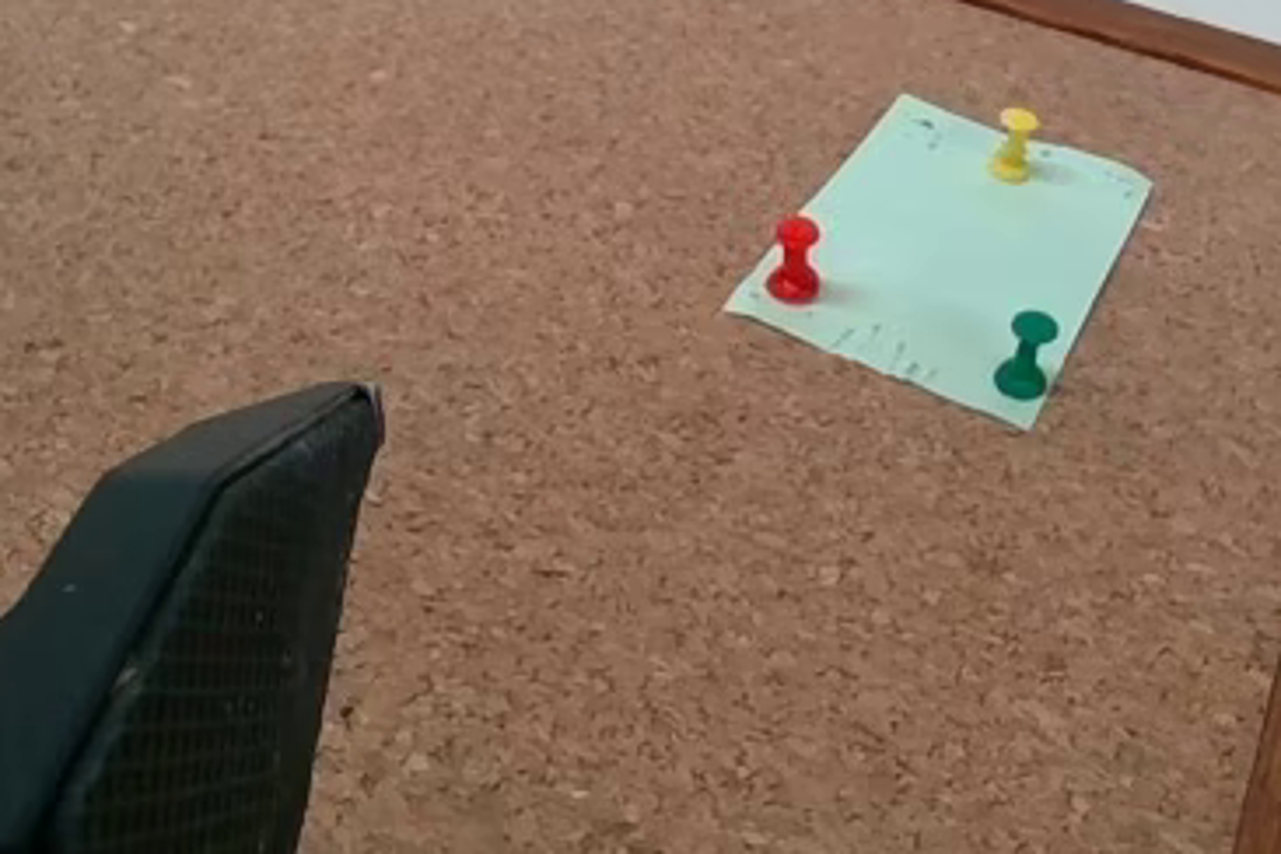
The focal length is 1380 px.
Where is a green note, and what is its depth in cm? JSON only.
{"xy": [932, 253], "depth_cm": 22.2}
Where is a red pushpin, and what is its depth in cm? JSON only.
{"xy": [792, 281], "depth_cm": 21.2}
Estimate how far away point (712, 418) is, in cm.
19.1
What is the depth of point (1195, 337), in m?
0.212
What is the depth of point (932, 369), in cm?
20.1
